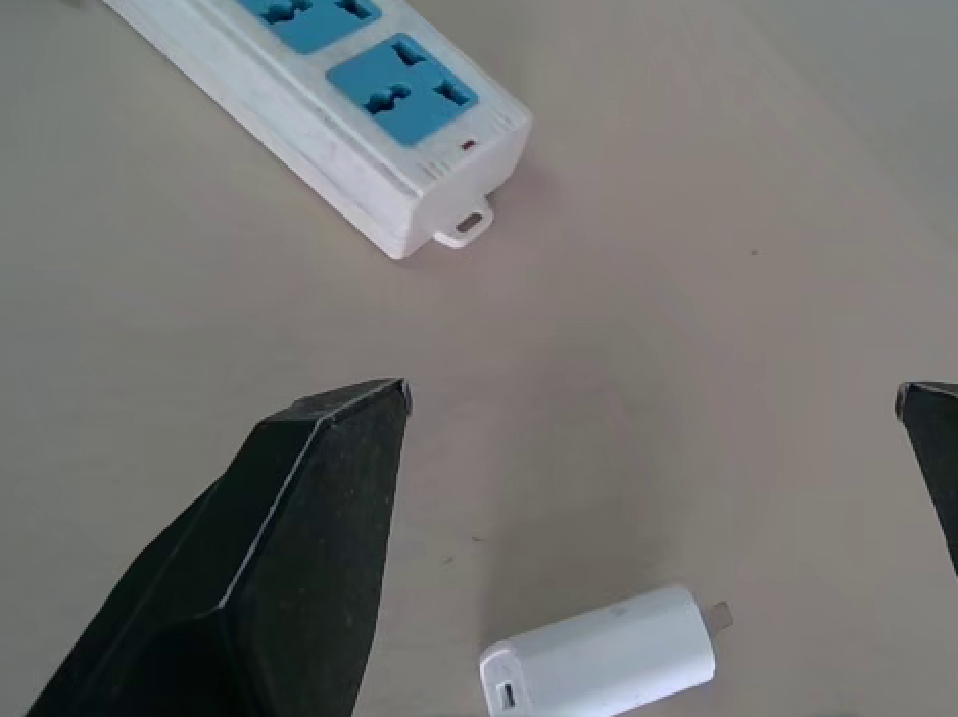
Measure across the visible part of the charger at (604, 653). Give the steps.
Physical size ≈ 2.2 cm
Opposite edges: (591, 612), (624, 711)
Apparent size = sqrt((624 - 591)^2 + (711 - 612)^2) = 104 px
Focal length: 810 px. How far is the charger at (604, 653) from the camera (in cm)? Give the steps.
Distance = focal length * physical size / apparent size = 810 * 2.2 / 104 = 17.1 cm
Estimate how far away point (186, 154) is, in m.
0.218
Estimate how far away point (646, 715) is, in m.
0.194
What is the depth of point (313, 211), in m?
0.222
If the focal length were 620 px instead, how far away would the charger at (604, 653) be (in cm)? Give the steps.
Distance = focal length * physical size / apparent size = 620 * 2.2 / 104 = 13.1 cm
